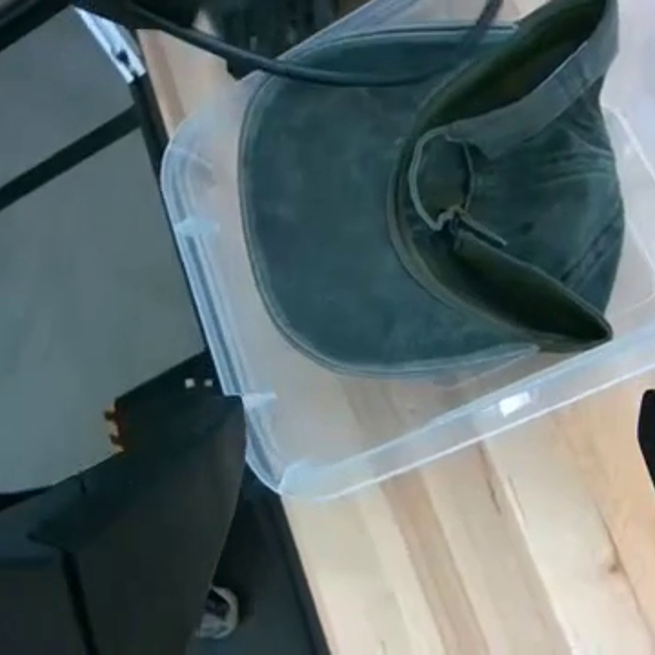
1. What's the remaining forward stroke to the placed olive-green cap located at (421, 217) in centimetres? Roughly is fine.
17 centimeters
